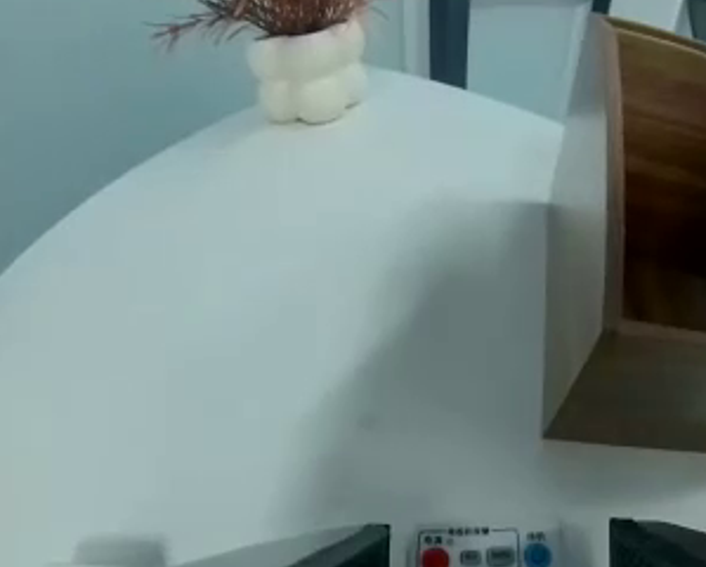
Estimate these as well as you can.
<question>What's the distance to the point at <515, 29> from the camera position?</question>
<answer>approx. 1034 mm</answer>
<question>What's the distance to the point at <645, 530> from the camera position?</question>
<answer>approx. 51 mm</answer>
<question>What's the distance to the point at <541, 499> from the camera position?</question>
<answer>approx. 97 mm</answer>
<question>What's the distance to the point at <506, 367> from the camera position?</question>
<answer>approx. 137 mm</answer>
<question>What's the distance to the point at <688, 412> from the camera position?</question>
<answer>approx. 67 mm</answer>
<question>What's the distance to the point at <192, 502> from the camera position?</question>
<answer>approx. 133 mm</answer>
